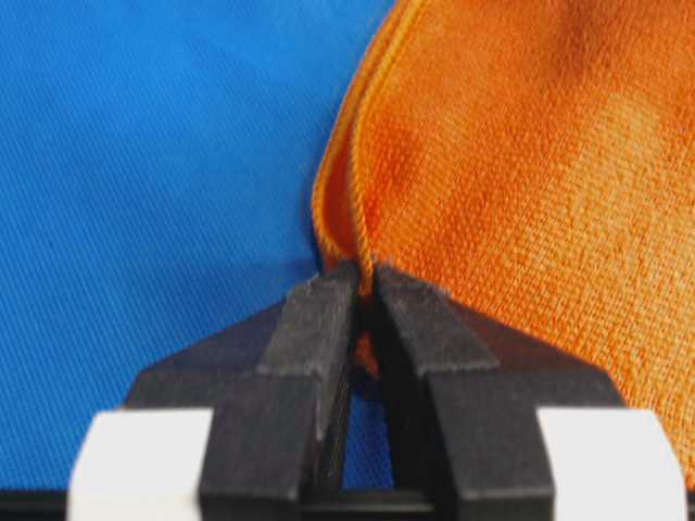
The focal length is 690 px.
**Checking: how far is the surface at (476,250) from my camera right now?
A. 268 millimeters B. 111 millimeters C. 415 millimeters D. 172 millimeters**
D.

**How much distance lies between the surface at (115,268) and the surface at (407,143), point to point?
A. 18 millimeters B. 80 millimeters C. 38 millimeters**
B.

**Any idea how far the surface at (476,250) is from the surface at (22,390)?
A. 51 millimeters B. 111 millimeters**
B.

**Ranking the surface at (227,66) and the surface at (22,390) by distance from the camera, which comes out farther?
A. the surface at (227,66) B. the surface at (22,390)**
A.

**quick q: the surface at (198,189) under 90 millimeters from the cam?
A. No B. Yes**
A.

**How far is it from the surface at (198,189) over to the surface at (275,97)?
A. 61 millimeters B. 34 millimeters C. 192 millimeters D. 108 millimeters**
B.

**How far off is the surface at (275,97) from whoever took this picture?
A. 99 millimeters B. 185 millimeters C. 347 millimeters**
B.

